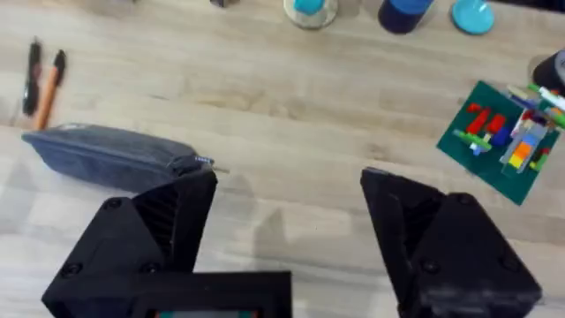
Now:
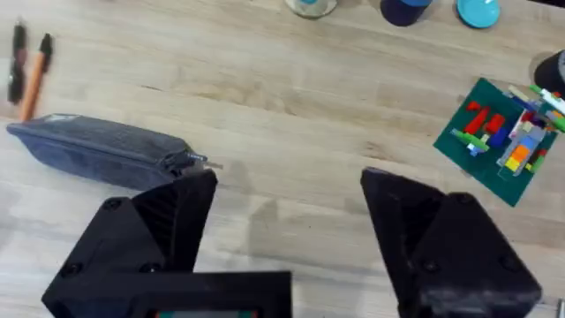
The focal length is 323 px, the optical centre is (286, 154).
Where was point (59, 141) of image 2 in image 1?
[72, 147]
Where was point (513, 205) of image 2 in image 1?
[519, 203]
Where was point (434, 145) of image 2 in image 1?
[437, 146]
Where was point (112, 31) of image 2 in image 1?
[122, 45]
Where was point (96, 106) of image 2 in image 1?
[107, 116]
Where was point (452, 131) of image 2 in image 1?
[454, 132]
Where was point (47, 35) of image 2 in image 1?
[60, 51]
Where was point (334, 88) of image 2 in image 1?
[335, 94]
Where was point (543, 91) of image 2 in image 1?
[541, 89]
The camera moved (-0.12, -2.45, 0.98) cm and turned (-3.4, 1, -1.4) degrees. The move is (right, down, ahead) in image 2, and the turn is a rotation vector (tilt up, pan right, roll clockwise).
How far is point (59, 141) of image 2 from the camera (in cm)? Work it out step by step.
In image 1: (72, 147)
Lens distortion: small
Corrected for the turn = (72, 147) rotated by (3.4, -1, 1.4) degrees = (63, 122)
Parallax in y = 122 - 141 = -19 px
Pixels from centre = 122 - 154 = -32 px
Depth = (focal length * move down - pixels from centre * move ahead) / parallax = (323 * (-2.45) - (-32) * 0.98) / (-19) = (-791.35 - (-31.36)) / (-19) = -759.99 / (-19) = 40.0 cm
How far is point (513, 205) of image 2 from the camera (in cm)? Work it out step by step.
In image 1: (519, 203)
Lens distortion: small
Corrected for the turn = (519, 203) rotated by (3.4, -1, 1.4) degrees = (508, 189)
Parallax in y = 189 - 205 = -16 px
Pixels from centre = 189 - 154 = 35 px
Depth = (focal length * move down - pixels from centre * move ahead) / parallax = (323 * (-2.45) - 35 * 0.98) / (-16) = (-791.35 - 34.3) / (-16) = -825.65 / (-16) = 51.6 cm
